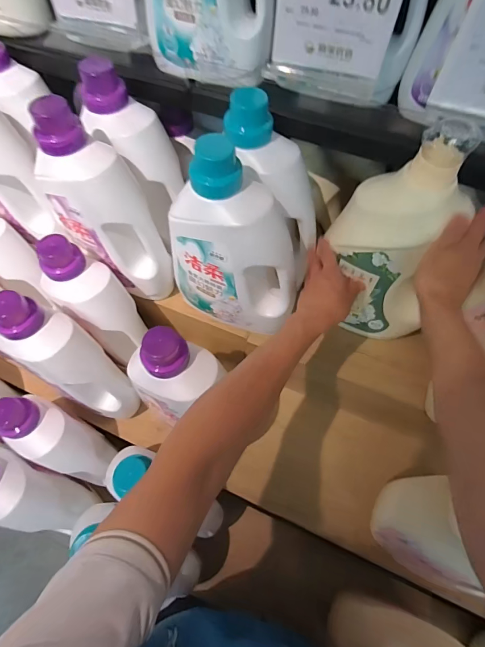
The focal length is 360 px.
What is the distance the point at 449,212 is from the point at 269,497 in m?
0.560

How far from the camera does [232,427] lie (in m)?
0.340

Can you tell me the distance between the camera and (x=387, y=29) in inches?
17.36

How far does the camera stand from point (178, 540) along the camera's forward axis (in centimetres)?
26.4

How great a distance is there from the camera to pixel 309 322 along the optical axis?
1.422 feet

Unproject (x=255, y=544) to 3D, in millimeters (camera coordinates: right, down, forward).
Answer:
(27, 487, 752)

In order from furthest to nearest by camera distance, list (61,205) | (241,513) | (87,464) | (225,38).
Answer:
(241,513), (87,464), (61,205), (225,38)

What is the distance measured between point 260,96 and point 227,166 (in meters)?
0.118

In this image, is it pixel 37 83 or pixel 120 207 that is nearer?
pixel 120 207

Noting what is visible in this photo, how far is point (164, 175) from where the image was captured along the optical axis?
1.995ft

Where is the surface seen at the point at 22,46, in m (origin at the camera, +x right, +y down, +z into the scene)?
(-0.380, -0.477, 0.635)

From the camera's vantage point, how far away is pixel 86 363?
587 millimetres

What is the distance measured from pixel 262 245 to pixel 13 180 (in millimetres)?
464

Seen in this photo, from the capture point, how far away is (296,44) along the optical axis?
48.3 cm

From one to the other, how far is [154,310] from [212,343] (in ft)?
0.475

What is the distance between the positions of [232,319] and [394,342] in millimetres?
298

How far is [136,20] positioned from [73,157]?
228mm

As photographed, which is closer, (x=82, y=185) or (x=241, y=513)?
(x=82, y=185)

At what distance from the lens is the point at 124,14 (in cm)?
54.3

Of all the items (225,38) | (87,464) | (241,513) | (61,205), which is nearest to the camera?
(225,38)

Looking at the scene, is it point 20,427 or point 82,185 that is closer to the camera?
point 82,185

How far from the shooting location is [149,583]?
0.750ft

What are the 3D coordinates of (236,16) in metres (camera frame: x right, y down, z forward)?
(-0.009, -0.403, 0.493)
